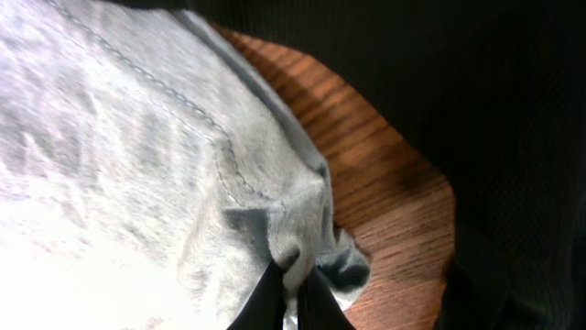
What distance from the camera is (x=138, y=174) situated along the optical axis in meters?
0.090

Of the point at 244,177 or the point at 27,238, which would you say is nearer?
the point at 244,177

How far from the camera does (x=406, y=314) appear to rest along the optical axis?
10.4cm

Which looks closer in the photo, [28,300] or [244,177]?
[244,177]

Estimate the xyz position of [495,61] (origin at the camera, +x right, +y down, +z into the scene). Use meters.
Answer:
(0.042, -0.021, 0.060)

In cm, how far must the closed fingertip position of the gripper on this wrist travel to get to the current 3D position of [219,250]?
2.4

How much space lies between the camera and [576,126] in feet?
0.202

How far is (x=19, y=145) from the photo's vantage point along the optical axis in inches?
3.61

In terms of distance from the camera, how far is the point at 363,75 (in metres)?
0.067

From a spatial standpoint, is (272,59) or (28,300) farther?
(28,300)

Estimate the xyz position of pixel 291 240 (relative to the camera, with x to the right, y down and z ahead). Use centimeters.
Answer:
(0.0, 2.2, 8.7)

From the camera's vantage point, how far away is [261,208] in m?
0.086

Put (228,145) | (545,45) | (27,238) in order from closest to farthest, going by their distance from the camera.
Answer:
1. (545,45)
2. (228,145)
3. (27,238)

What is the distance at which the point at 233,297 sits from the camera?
10.8cm

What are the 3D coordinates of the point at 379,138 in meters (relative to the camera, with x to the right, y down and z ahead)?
(0.023, -0.006, 0.076)

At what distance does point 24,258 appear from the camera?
119 millimetres

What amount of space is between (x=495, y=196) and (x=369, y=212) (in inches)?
1.24

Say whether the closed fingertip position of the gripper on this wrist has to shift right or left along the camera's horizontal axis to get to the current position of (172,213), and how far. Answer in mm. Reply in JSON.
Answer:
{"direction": "left", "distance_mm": 38}

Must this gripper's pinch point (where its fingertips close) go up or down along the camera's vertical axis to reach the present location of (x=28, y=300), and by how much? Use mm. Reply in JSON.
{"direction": "down", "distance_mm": 27}

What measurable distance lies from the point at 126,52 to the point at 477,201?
3.76 inches

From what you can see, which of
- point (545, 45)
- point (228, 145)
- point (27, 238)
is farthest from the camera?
point (27, 238)

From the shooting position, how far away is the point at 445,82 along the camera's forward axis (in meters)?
0.064

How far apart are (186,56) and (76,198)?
6.6 cm

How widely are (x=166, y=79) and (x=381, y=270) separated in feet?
0.281

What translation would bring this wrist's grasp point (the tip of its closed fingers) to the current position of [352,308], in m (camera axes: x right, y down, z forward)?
(0.022, 0.017, 0.012)

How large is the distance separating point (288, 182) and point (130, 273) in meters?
0.078

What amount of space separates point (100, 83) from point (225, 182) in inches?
1.66
